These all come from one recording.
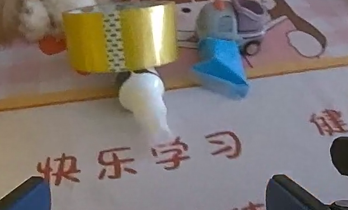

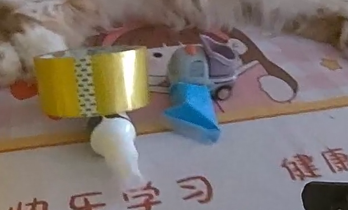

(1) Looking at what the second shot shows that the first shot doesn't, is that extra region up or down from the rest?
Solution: up
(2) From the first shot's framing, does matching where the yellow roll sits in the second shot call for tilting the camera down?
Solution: no
